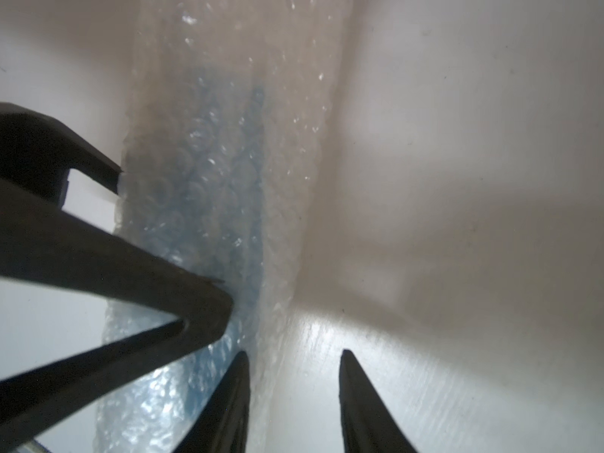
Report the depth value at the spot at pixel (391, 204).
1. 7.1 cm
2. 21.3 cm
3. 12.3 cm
3
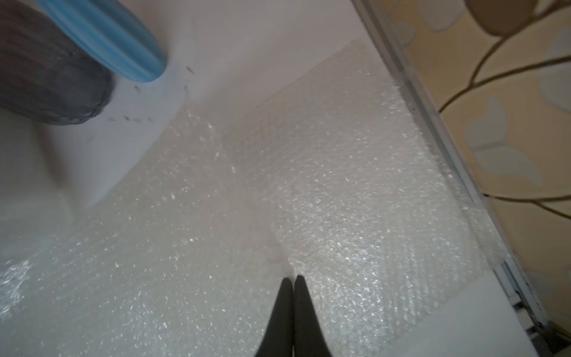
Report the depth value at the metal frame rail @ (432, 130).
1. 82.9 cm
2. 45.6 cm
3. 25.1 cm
3
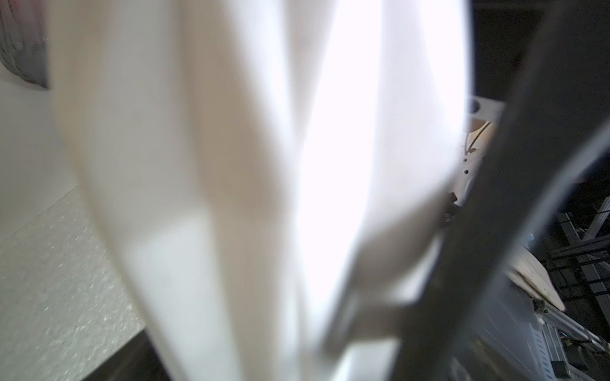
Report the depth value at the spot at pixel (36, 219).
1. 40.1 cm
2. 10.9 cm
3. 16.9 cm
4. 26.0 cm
4
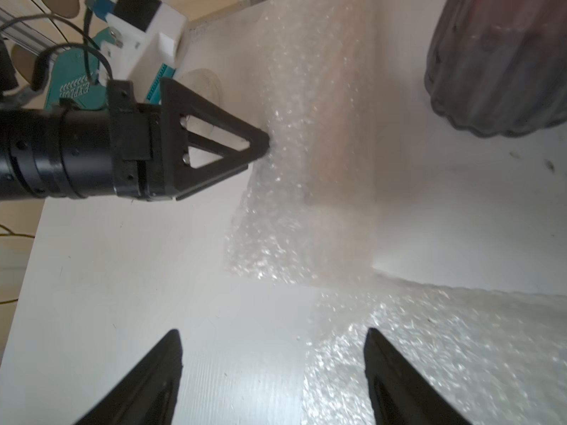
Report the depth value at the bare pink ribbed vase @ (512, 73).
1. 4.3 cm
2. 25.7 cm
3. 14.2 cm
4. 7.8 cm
3
